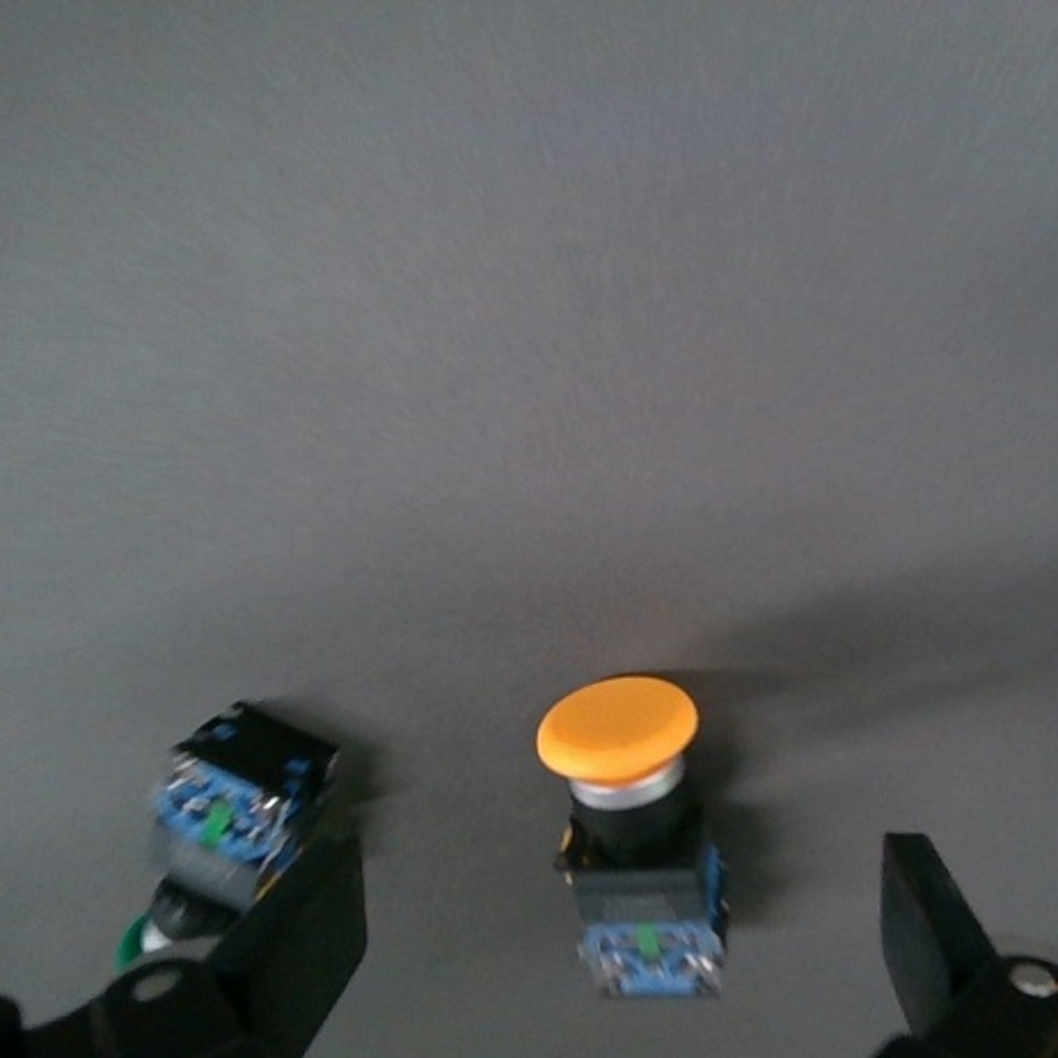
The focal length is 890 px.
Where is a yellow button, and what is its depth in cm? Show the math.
Position in the image: (614, 731)
Opposite edges: (545, 766), (686, 695)
Size in the image = sqrt((686 - 545)**2 + (766 - 695)**2) = 158 px
Actual size ~ 3.7 cm
Distance from the camera = focal length * actual size / size in the image = 890 * 3.7 / 158 = 20.8 cm
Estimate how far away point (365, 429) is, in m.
0.219
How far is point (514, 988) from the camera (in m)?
0.270
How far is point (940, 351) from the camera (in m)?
0.197
